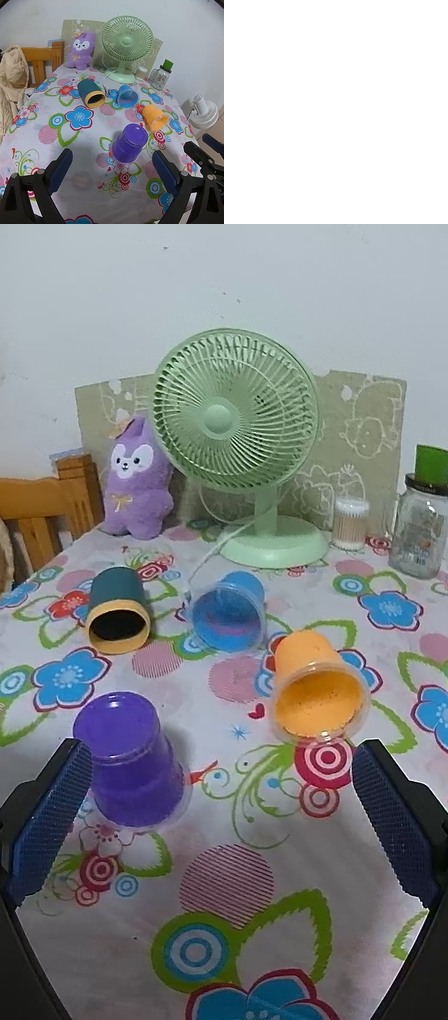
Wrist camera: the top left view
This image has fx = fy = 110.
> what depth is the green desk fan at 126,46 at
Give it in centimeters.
35.9 cm
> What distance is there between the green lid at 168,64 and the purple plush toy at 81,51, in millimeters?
457 mm
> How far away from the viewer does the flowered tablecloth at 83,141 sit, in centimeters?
24.9 cm
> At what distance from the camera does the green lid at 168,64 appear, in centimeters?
47.4 cm
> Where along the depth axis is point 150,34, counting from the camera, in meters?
0.320 m
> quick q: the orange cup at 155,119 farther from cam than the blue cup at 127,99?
nope
